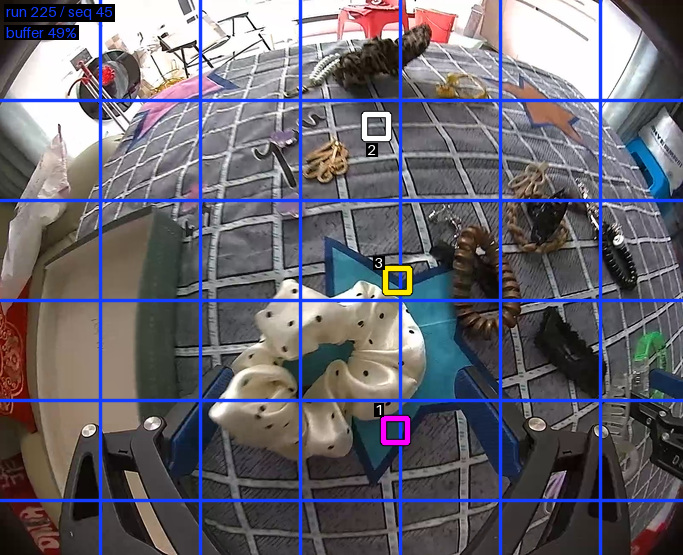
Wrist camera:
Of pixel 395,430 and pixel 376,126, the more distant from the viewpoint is pixel 376,126.
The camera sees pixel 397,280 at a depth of 5.6 in.
